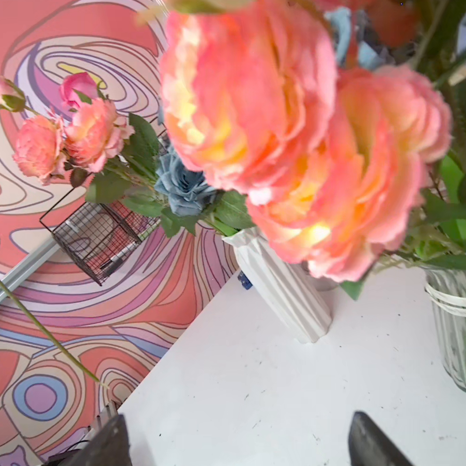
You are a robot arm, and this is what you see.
Prompt: To line the gripper up with the white vase at pixel (282, 285) along the image's horizontal axis, should it move left or right?
Response: right

Prompt: If we drive the gripper forward 50 centimeters, do the fingertips go past the point where they'd be even with the white vase at pixel (282, 285)? Write 1 for yes and 0 for no.
Response: 1

